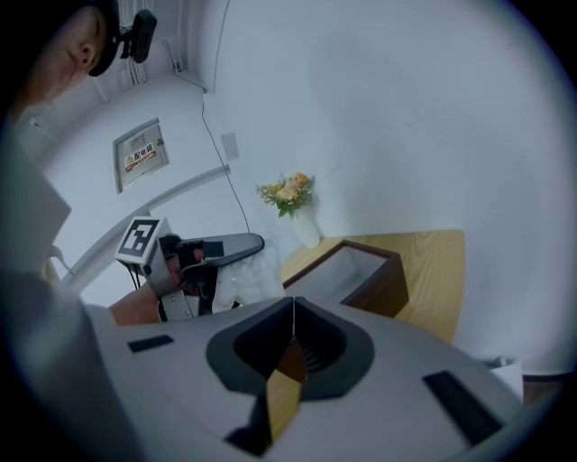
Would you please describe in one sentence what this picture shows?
A wide-angle view from a gripper shows a wooden table against a pale wall with a brown box and a vase of flowers on it, while a person on the left holds another gripper device with a black-and-white marker.
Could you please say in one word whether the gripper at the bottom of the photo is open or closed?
Closed
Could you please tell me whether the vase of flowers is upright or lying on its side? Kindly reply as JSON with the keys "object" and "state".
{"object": "vase of flowers", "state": "upright"}
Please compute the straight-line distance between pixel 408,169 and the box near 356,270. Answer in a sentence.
Pixel 408,169 and the box near 356,270 are 9.4in apart.
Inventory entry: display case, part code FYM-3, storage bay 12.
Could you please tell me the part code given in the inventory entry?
The part code is FYM-3.
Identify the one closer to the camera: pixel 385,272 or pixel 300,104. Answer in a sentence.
The nearer to the camera, of pixel 385,272 and pixel 300,104, is pixel 385,272.
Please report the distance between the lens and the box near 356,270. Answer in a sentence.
From the viewpoint of this photo, the box near 356,270 is 9.9in away.
